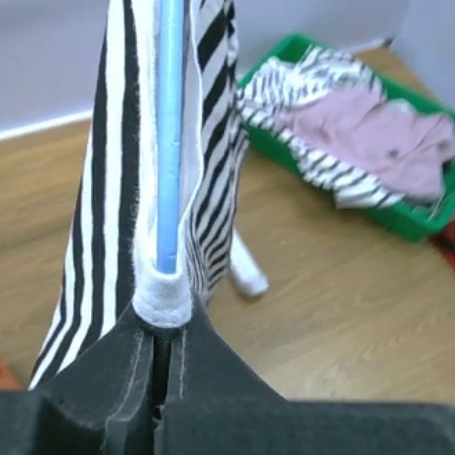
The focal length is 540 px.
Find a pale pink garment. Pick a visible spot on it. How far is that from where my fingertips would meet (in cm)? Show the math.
Where the fingertips would meet: at (171, 296), depth ≈ 14.9 cm
Pale pink garment: at (398, 144), depth ≈ 84.1 cm
Ahead = object depth - fingertip depth = 84.1 - 14.9 = 69.2 cm
Right of the fingertips ≈ 32.5 cm
Down from the fingertips ≈ -14.9 cm
Distance = √(ahead² + right² + down²) = √(69.2² + 32.5² + (-14.9)²) = 77.9 cm
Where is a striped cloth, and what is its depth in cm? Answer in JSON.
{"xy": [281, 86], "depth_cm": 86.3}
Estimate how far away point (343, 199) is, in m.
0.73
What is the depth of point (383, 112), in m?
0.87
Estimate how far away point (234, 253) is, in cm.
72.3
